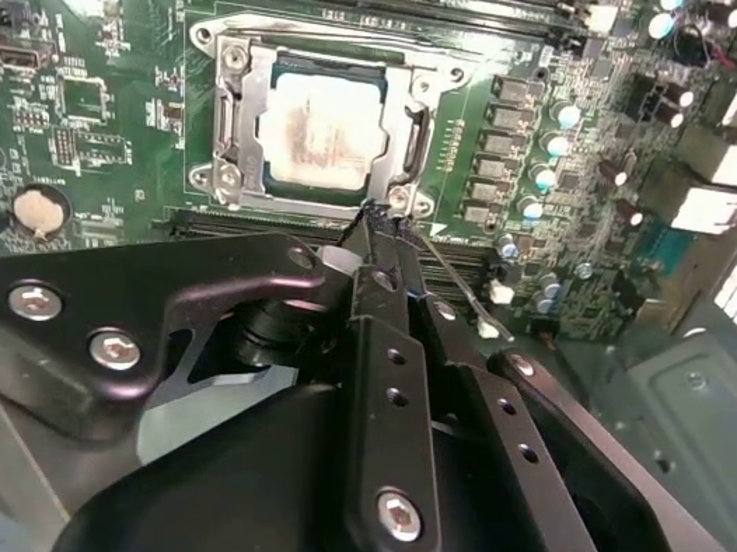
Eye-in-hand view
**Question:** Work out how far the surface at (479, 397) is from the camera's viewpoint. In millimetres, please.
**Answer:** about 94 mm

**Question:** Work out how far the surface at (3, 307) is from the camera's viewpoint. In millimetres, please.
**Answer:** about 64 mm

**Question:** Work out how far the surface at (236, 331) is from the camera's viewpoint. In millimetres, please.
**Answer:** about 106 mm

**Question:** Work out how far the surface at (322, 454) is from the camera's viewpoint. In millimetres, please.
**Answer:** about 74 mm

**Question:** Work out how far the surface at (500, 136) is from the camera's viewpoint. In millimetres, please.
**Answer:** about 217 mm

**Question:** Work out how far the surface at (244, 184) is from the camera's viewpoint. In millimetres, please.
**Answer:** about 222 mm

